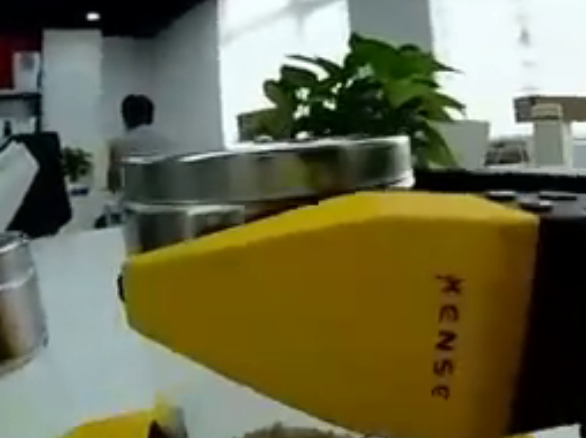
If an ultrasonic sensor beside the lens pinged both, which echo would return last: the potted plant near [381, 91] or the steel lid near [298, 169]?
The potted plant

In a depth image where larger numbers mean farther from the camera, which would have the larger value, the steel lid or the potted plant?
The potted plant

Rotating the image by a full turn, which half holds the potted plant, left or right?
Right

